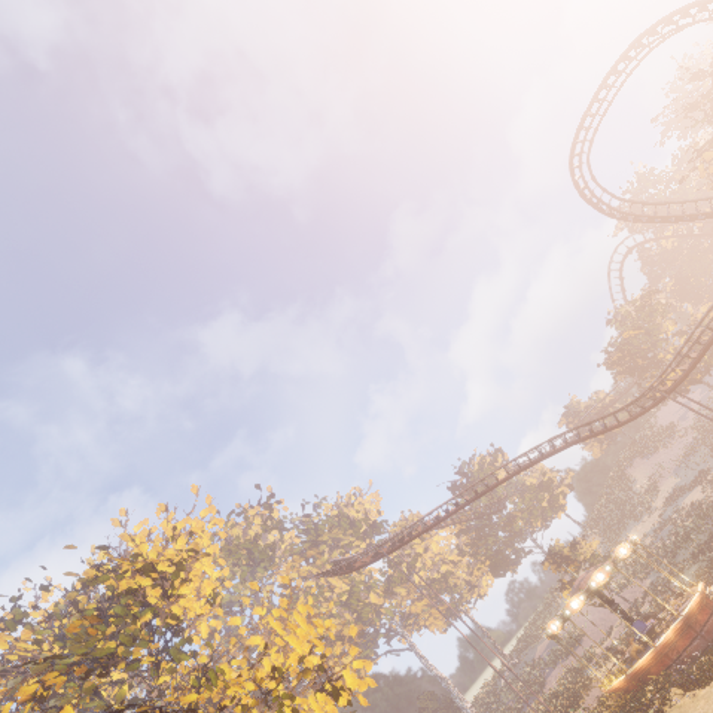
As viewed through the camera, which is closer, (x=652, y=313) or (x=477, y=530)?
(x=652, y=313)

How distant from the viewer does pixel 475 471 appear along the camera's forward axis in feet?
200

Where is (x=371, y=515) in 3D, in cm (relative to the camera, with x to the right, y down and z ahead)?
(169, 2228, 6434)

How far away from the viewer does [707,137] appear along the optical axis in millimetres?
81070

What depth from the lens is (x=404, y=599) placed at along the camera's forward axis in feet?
218

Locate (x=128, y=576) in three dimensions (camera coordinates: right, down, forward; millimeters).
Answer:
(-9186, 8870, 17482)

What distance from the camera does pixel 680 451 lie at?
61.9 m

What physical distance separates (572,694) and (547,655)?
2287 centimetres

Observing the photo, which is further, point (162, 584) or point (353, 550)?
point (353, 550)

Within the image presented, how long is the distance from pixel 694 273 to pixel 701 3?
5318 centimetres

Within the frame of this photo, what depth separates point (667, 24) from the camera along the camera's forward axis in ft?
108

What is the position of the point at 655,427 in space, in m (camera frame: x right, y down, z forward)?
(45.16, 11.57, 77.21)

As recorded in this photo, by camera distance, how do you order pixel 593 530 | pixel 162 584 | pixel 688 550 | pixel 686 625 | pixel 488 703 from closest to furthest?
pixel 162 584 → pixel 686 625 → pixel 688 550 → pixel 488 703 → pixel 593 530

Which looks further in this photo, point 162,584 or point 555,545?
point 555,545

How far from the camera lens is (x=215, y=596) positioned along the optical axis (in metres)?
20.3

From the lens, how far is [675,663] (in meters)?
23.0

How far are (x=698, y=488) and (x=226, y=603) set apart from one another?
181 feet

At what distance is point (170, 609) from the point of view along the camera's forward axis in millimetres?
17019

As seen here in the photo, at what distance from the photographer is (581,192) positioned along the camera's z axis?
39.7m

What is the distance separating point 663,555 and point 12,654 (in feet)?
167

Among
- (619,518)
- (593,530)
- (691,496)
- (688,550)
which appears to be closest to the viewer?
(688,550)

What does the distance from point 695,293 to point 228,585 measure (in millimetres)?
84729

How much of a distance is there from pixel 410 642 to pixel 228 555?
85.6 feet
